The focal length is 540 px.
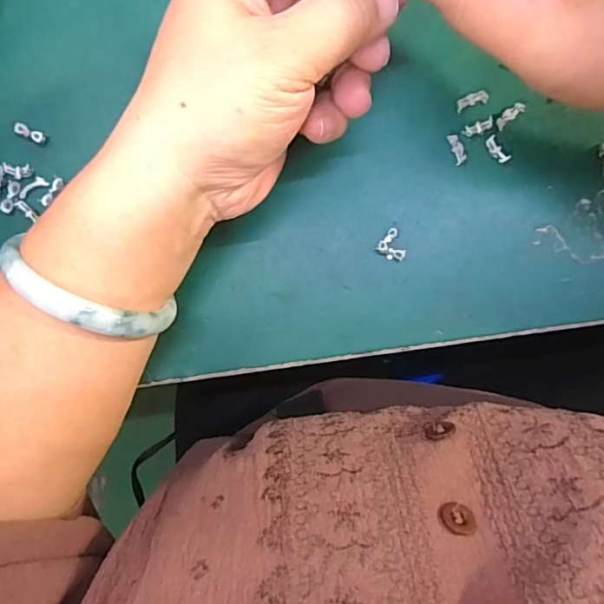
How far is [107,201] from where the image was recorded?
183mm

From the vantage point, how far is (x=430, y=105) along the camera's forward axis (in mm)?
251

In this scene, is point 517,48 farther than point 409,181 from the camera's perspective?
No

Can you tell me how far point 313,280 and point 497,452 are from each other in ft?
0.357

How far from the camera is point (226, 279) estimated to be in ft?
0.834

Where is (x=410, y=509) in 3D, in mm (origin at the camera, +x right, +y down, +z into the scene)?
(39, 74, 186)

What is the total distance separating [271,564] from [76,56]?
0.785 feet

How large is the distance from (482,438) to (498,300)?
0.066m

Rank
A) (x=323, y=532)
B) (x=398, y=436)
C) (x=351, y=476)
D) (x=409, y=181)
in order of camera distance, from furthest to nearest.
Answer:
(x=409, y=181) → (x=398, y=436) → (x=351, y=476) → (x=323, y=532)

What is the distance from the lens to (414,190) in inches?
9.87

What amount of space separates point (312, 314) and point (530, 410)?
0.106 meters

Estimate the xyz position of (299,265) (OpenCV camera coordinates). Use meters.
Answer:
(-0.001, -0.016, 0.253)

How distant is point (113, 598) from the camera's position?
0.598 ft

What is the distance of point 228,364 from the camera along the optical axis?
0.254 m

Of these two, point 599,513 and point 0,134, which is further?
point 0,134

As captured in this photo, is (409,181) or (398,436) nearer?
(398,436)

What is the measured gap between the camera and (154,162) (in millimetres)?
180

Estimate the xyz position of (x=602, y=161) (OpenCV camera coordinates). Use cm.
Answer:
(13.3, -6.1, 24.7)

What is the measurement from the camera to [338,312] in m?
0.251

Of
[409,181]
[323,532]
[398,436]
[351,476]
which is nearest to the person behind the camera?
[323,532]

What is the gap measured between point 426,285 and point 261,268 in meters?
0.077

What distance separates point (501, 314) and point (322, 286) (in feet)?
0.273

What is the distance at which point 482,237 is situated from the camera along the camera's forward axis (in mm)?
249
